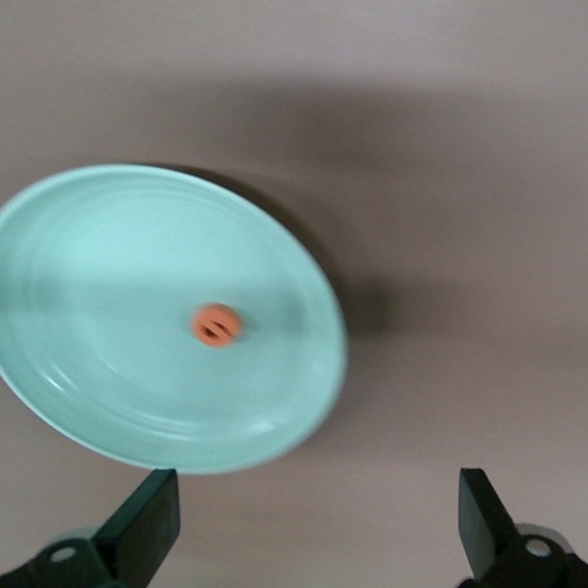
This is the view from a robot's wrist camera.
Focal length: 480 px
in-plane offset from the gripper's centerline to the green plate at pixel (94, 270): Left by 0.131 metres; up by 0.070 metres.
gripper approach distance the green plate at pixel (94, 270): 0.103 metres.
